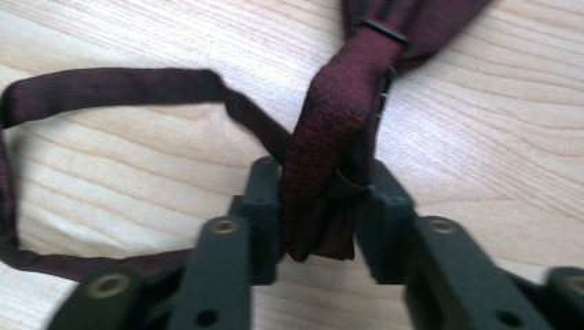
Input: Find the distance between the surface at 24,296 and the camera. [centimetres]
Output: Approximately 11.3 cm.
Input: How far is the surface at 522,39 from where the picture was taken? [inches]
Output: Approximately 4.4 in.
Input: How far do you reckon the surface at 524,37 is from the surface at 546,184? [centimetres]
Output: Approximately 5.6 cm.
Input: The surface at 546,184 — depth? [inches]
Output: Approximately 4.4 in.
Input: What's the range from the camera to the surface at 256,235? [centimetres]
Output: Approximately 7.4 cm.
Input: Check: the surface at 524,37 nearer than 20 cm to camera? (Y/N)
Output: Y.
